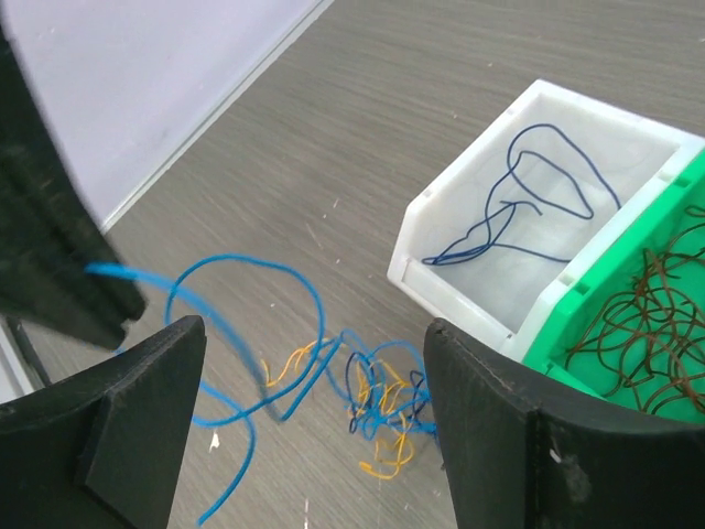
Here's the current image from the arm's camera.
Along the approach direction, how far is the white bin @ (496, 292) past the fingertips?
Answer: 5.5 inches more.
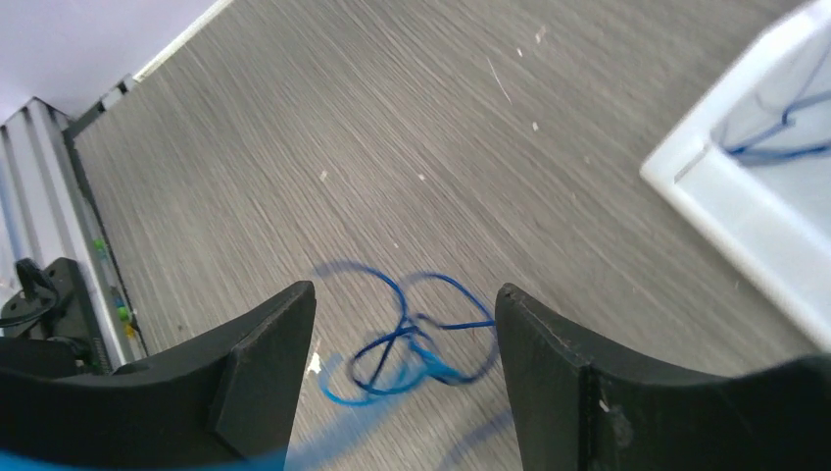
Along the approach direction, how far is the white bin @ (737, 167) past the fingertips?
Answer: 1.9 inches more.
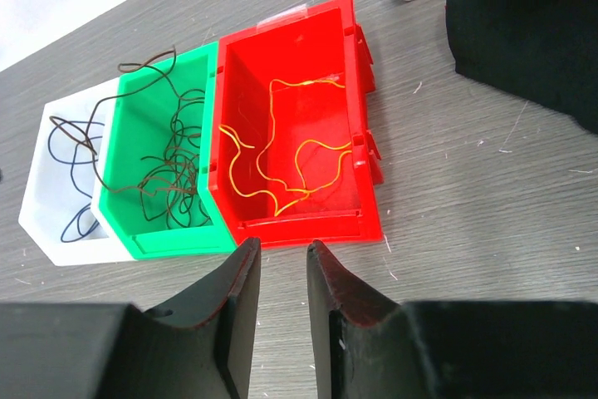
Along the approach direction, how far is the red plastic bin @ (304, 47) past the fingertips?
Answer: 8.8 inches more.
